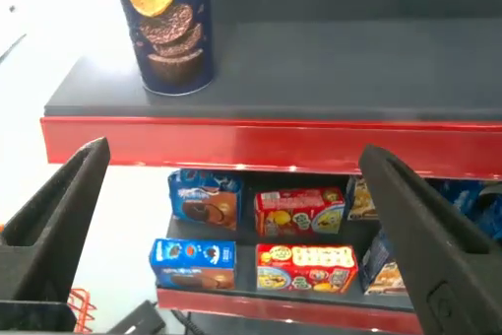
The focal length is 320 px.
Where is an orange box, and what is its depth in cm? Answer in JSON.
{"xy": [314, 268], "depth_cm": 46.1}
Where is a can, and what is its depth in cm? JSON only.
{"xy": [167, 13], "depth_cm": 20.8}
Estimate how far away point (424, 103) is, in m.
0.23
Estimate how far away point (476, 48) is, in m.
0.27
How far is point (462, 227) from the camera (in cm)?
8.4
